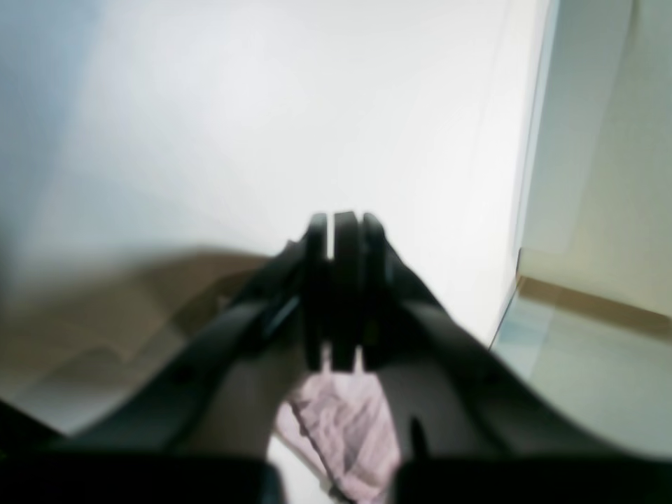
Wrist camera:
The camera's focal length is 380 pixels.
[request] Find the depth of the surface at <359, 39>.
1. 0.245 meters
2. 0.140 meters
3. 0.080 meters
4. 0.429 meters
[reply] 1.
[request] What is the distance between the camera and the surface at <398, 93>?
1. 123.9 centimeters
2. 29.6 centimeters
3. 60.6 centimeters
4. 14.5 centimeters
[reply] 2.
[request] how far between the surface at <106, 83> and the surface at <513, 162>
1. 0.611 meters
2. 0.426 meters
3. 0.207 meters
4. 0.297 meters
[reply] 1.
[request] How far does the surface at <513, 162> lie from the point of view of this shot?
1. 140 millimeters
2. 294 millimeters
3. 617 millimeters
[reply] 3.
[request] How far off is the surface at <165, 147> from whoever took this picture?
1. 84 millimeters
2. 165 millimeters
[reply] 2.
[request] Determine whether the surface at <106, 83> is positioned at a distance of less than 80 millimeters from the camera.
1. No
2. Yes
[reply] 1.
